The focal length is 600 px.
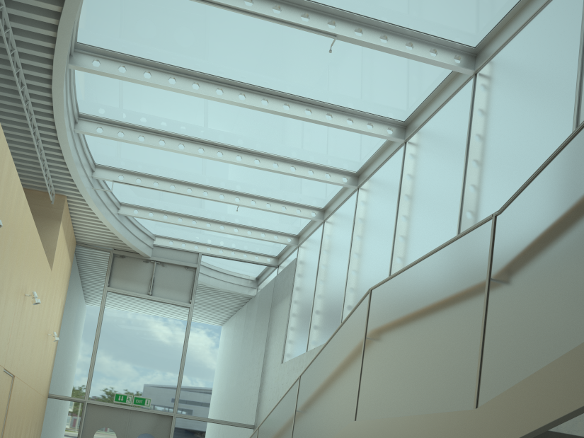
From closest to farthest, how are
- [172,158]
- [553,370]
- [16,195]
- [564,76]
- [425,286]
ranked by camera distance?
[553,370] → [425,286] → [564,76] → [16,195] → [172,158]

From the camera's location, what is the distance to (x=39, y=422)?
38.9ft

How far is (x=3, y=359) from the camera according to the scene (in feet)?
24.6

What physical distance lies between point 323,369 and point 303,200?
700 centimetres

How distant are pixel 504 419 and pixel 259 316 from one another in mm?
12368

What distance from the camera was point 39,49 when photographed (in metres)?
7.37

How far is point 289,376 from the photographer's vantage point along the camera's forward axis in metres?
11.8

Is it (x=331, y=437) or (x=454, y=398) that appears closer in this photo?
(x=454, y=398)

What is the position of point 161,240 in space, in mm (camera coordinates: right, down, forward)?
(-3074, 523, 14649)

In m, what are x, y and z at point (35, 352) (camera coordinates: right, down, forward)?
(-4.41, 2.22, 10.12)

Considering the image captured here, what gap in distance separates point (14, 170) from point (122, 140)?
284cm

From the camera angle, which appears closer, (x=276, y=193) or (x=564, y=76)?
(x=564, y=76)

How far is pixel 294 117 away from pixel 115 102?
2.56 m

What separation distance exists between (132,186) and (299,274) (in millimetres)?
3768

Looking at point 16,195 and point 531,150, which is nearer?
point 531,150

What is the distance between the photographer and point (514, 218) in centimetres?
301

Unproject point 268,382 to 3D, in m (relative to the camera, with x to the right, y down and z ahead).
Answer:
(-0.53, 3.63, 13.34)

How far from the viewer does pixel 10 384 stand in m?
8.32

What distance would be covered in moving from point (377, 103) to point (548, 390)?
673cm

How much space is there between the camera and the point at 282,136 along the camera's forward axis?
9.76m

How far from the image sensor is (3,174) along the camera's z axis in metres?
6.52

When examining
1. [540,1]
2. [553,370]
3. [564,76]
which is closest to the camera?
[553,370]

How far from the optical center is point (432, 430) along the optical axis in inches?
121
